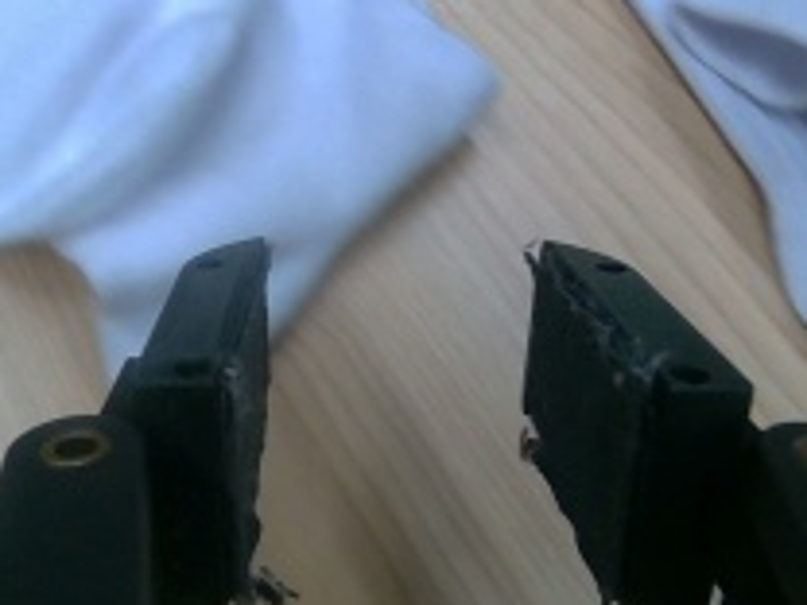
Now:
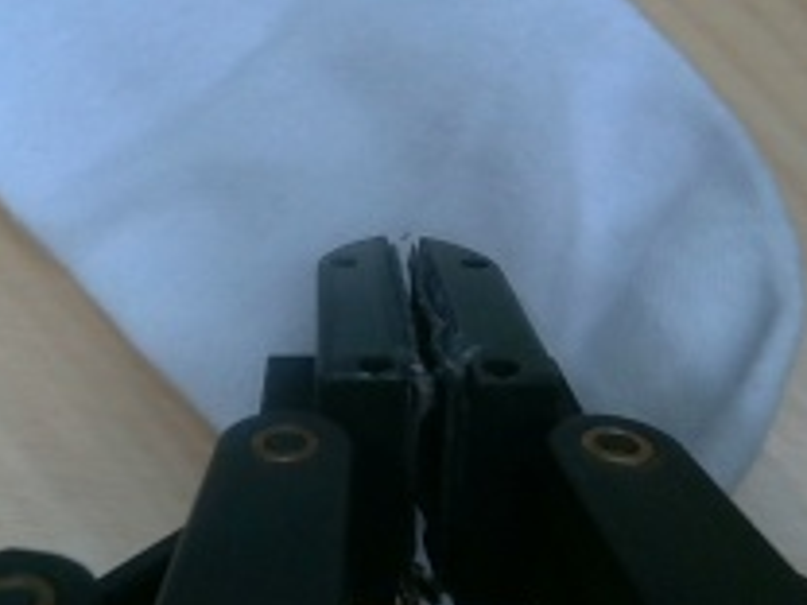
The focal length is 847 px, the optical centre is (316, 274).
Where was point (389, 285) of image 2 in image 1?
on the gripper
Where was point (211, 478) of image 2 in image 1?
on the gripper
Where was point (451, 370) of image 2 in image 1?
on the gripper
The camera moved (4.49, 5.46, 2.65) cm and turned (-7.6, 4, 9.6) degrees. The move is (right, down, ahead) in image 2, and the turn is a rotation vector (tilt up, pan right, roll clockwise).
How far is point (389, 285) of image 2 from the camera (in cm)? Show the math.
In image 1: it moves with the camera, so can't triangulate
Depth by eye: about 9.2 cm
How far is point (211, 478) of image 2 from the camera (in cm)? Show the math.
In image 1: it moves with the camera, so can't triangulate
Depth by eye: about 6.7 cm
